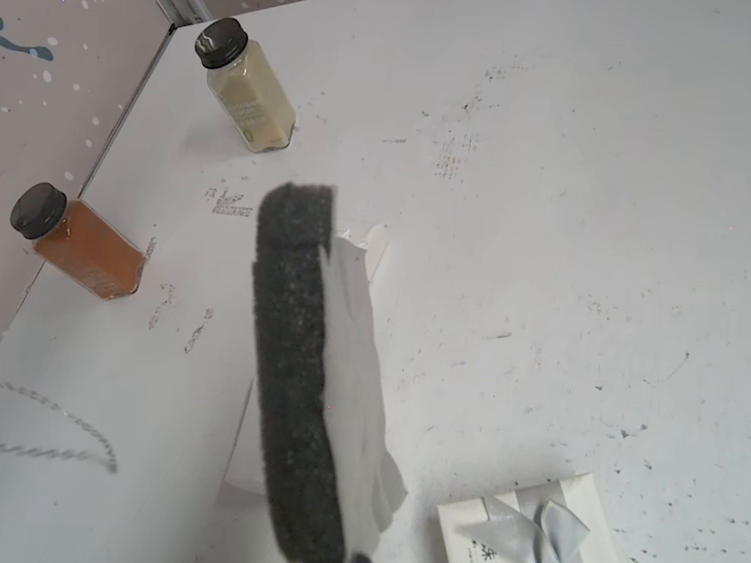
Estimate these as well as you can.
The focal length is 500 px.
<question>If a crop mistakenly cut the bottle at (245, 85) out of the photo, which half was removed, left or right?</question>
<answer>left</answer>
<question>To get the bottle at (245, 85) out of the picture by the longest sideways route, do I slide it right or left?</question>
<answer>right</answer>
